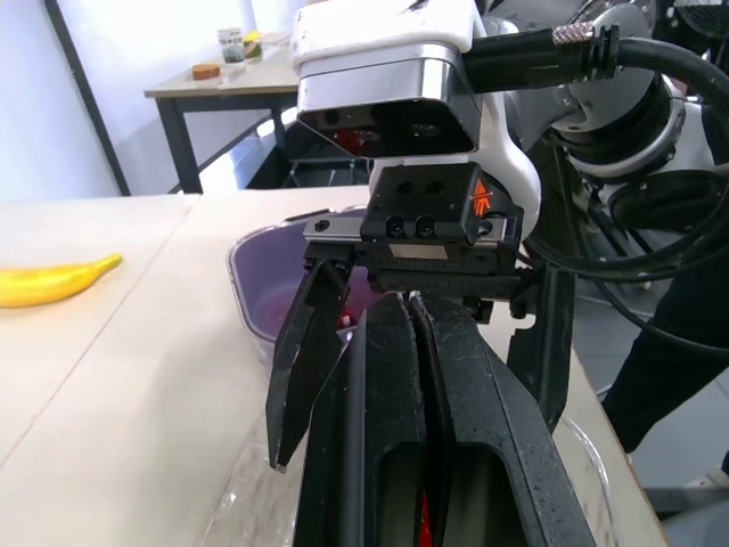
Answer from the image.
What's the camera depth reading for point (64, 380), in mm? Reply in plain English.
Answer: Looking through the camera, point (64, 380) is about 348mm away.
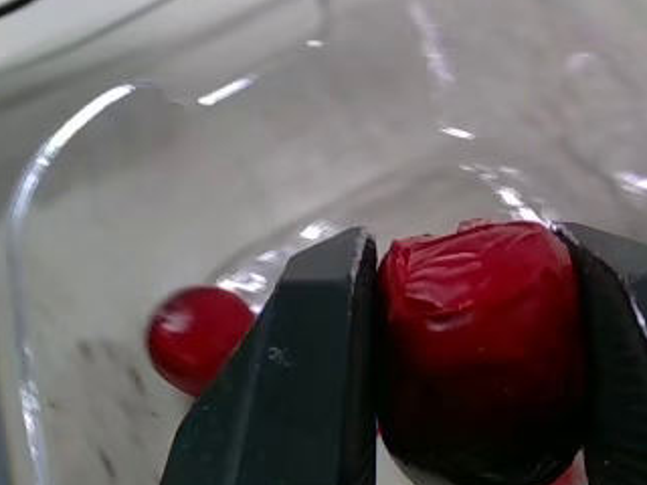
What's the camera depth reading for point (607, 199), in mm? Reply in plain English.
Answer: Looking through the camera, point (607, 199) is about 239mm away.
